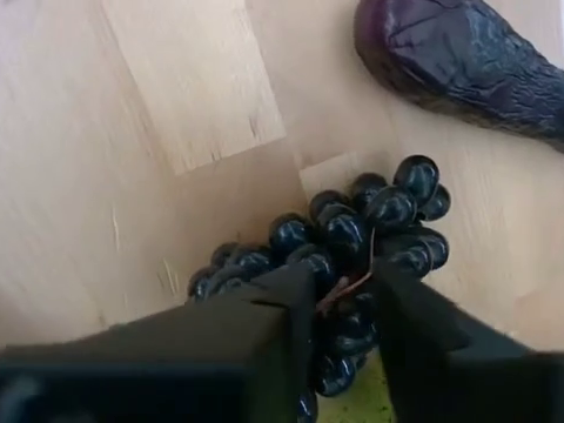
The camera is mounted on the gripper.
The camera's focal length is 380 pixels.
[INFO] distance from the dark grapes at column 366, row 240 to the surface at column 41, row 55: 12.3 cm
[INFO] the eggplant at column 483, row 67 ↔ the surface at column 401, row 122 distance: 4.0 cm
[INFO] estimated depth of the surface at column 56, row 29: 12.8 cm
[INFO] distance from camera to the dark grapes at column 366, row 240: 12.9 cm
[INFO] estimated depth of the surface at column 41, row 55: 12.9 cm
